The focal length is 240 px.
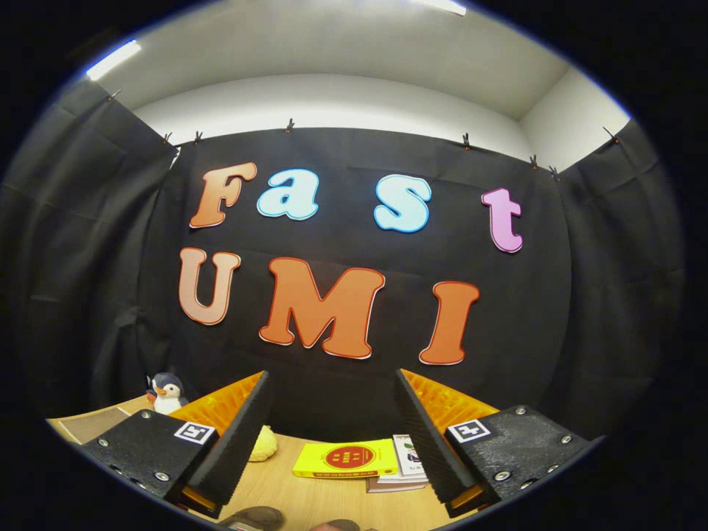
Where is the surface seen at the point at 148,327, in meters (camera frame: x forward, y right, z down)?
(0.818, -0.984, 0.332)

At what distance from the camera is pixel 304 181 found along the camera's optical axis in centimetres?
89.1

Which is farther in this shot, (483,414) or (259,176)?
(259,176)

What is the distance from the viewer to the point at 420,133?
97.5 centimetres

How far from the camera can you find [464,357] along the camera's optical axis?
0.699m

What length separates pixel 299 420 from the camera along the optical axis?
68.1cm

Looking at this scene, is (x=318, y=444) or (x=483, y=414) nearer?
(x=483, y=414)

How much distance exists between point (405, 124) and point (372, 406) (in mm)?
1404

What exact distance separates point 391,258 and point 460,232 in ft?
0.890

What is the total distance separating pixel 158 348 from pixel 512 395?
158.1 cm

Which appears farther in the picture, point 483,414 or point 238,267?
point 238,267

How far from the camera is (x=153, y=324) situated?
825 millimetres

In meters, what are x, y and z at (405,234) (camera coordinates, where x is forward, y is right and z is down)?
(0.797, 0.176, -0.119)

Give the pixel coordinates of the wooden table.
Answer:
(314,494)

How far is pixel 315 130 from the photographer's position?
96.0 cm

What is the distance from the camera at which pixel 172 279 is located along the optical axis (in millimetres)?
881

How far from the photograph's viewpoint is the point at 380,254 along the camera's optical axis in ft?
2.587

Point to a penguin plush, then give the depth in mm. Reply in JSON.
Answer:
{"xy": [167, 393], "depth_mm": 471}

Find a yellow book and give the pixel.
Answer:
(345,459)

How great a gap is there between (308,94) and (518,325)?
1761 millimetres
